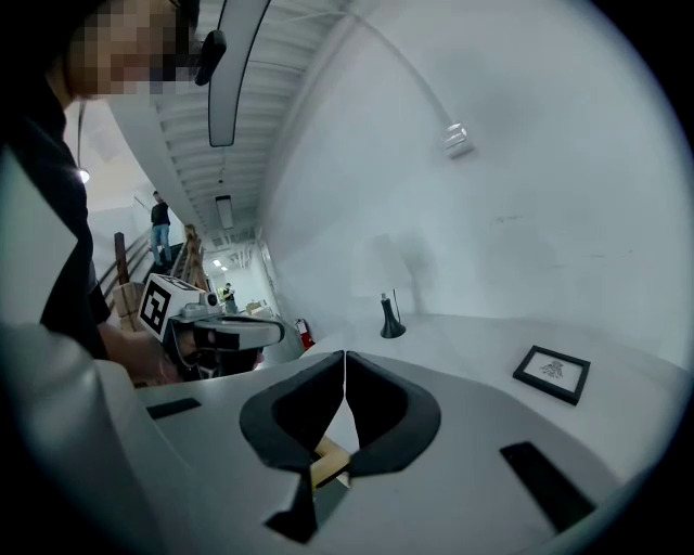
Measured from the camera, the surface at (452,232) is 48.7 centimeters away.
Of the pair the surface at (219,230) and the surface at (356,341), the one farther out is the surface at (219,230).
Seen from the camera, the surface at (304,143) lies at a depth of 103.5 centimeters.
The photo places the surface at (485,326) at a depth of 41.5 centimeters.
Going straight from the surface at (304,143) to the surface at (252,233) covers 372.3 centimeters.
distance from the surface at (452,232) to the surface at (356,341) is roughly 53.3 centimeters
